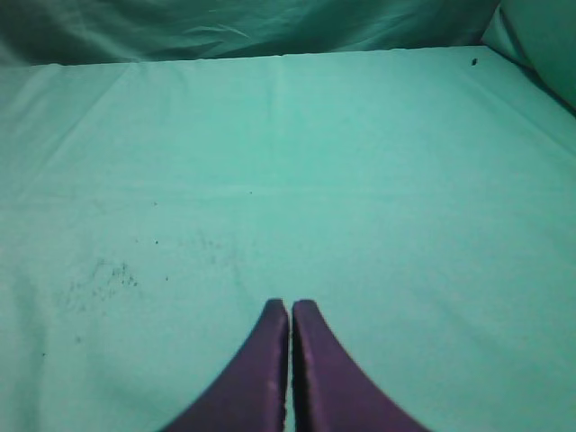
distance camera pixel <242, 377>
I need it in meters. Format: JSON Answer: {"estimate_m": 0.078}
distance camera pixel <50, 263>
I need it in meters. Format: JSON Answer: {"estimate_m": 0.344}
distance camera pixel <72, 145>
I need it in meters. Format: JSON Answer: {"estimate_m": 0.496}
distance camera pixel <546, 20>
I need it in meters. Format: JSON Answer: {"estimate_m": 0.521}
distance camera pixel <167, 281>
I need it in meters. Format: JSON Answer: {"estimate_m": 0.321}
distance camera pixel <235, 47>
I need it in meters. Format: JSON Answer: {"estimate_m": 0.720}
